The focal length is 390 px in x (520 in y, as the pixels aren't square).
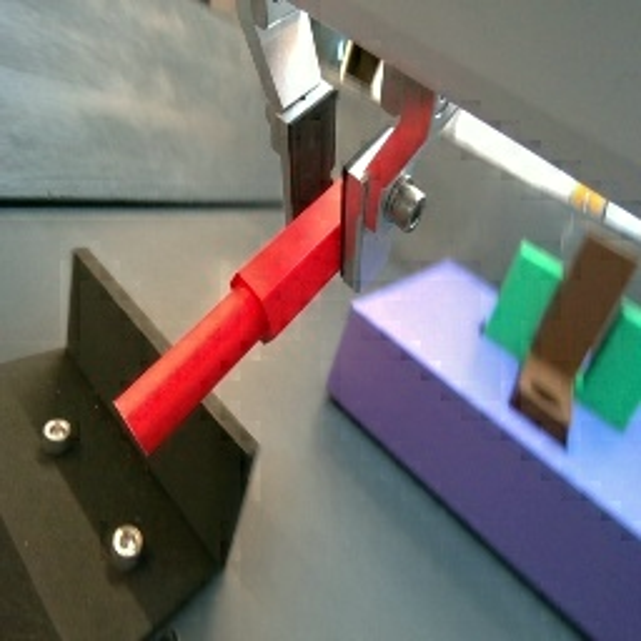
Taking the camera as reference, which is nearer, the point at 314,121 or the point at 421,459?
the point at 314,121

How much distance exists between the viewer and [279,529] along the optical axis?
0.583 feet

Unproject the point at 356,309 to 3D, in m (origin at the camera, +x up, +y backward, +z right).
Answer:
(0.005, -0.243, 0.027)

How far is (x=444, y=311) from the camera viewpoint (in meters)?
0.303

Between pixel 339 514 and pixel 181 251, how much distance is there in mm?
224

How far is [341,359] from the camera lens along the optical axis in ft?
0.831

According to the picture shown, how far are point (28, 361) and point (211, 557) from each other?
0.374 feet

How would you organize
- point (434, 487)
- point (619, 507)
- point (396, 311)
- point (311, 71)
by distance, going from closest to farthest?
point (311, 71), point (619, 507), point (434, 487), point (396, 311)

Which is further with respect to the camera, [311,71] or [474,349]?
[474,349]

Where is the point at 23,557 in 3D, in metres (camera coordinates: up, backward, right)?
(-0.058, -0.126, -0.094)

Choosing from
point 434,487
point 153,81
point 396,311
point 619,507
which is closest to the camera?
point 619,507

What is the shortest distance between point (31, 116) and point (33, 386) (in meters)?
0.216

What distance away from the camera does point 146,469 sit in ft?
0.543

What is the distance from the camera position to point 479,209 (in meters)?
0.479

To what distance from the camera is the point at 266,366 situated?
26.5cm

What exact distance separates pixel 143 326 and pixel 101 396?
44mm

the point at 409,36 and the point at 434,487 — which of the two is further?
the point at 434,487

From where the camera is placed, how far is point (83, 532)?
5.43 inches

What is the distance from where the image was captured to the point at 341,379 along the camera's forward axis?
25.5 centimetres

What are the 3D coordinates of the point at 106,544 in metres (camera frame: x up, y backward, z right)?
(-0.060, -0.138, -0.074)

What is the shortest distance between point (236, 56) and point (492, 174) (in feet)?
1.152

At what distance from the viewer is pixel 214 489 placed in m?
0.143

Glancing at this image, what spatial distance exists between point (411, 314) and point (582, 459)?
0.115 m
